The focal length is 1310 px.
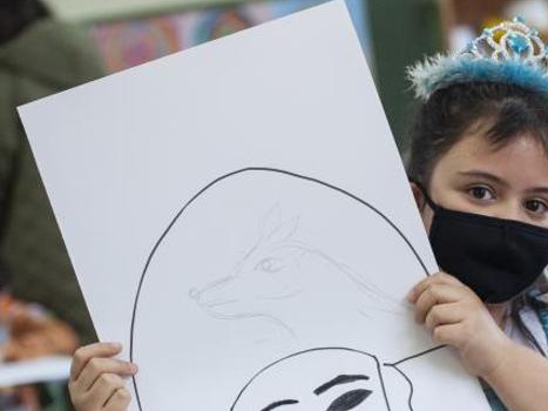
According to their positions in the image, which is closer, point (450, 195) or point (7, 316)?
point (450, 195)

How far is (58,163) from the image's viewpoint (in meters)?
1.22

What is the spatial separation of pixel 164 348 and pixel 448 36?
571 centimetres

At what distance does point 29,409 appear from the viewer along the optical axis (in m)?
3.32

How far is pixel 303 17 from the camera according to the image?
1212 millimetres

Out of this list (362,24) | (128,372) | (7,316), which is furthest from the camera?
(362,24)

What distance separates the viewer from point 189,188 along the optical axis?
1230 millimetres

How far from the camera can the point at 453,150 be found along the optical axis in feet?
4.35

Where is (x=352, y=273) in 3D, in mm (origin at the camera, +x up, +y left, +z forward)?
(-63, -74, 1229)

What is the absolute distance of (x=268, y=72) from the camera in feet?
4.03

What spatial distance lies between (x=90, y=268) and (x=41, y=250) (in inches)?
102

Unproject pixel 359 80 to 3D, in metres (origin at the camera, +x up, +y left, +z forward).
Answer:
(0.12, -0.08, 1.22)

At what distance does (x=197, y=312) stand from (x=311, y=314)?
11 cm

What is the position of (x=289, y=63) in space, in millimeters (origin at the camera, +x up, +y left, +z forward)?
(131, -14, 1223)

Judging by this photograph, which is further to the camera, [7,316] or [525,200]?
[7,316]

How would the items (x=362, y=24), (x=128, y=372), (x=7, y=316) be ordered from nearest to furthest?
(x=128, y=372)
(x=7, y=316)
(x=362, y=24)

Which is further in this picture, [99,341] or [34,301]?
[34,301]

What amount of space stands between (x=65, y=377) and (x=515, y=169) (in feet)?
6.43

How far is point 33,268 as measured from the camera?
148 inches

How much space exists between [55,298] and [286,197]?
103 inches

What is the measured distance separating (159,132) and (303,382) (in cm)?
27

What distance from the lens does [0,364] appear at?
3.28 meters

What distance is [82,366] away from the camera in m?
1.23
